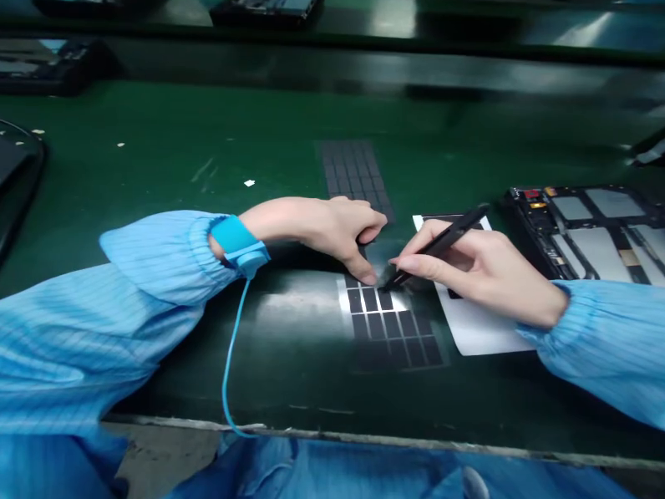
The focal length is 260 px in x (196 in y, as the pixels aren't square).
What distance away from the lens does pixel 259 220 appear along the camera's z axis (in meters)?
0.152

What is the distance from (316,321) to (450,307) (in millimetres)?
110

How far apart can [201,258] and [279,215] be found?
5.3cm

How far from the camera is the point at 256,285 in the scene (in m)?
0.229

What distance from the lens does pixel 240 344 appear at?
20.3 centimetres

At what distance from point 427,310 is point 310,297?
0.096 m

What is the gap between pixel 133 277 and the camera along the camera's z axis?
0.441 ft

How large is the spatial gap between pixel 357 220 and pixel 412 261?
55 millimetres

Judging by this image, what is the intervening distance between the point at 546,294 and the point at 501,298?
2.8cm

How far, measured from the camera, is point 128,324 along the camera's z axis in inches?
5.38

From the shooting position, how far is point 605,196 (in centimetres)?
24.9

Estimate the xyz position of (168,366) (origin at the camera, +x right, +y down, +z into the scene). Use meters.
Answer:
(-0.120, 0.113, 0.193)

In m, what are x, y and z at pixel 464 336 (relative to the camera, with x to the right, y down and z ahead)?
(0.102, 0.088, 0.205)

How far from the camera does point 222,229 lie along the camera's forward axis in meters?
0.155

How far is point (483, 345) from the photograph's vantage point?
0.660 feet

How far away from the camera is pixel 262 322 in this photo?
0.699 feet

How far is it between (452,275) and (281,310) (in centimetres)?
13.5

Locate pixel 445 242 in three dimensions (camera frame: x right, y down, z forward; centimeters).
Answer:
(7.3, -0.6, 16.9)
